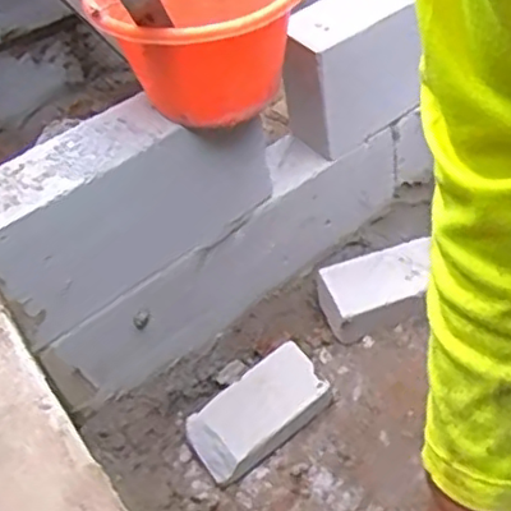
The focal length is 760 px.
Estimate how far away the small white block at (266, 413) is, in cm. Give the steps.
Opposite edges: (198, 460), (315, 369)
Physical span: about 21.0 cm
Apparent span = sqrt((315 - 198)^2 + (460 - 369)^2) = 148 px
Depth = focal length * physical span / apparent span = 760 * 21.0 / 148 = 107.8 cm
